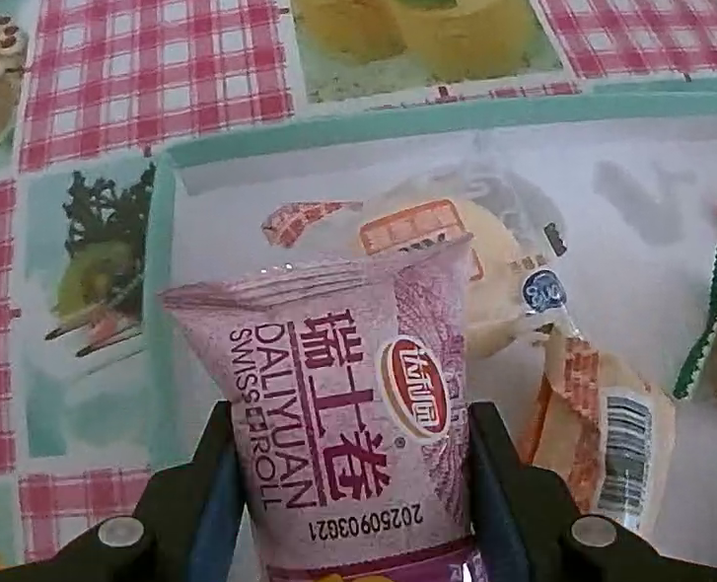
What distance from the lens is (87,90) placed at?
0.785 ft

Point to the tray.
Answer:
(157, 296)

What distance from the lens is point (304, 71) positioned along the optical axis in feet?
0.79

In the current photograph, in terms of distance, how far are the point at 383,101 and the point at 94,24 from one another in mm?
146

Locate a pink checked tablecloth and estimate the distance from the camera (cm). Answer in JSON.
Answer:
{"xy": [153, 31], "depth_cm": 24.8}

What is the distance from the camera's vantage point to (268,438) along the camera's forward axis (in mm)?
100

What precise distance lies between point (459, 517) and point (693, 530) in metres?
0.13

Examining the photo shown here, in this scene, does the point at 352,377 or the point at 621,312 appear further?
the point at 621,312

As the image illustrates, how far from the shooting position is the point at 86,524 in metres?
0.18

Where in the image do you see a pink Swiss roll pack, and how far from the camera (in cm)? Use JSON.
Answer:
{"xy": [352, 435], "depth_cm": 9.8}

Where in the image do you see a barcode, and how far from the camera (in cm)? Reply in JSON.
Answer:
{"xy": [610, 423], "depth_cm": 14.7}

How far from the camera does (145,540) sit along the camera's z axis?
7.4cm

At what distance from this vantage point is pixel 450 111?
0.21 m

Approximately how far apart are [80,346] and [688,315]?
22.4 centimetres

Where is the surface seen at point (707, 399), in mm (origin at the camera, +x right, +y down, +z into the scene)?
(126, 40, 191)

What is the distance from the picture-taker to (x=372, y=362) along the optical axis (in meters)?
0.10

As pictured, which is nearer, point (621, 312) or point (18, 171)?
point (621, 312)

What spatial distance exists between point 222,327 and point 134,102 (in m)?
0.17

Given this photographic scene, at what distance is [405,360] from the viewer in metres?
0.10

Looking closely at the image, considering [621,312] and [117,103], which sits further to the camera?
[117,103]

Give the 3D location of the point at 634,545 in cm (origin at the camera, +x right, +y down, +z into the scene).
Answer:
(3.8, 3.5, 7.2)
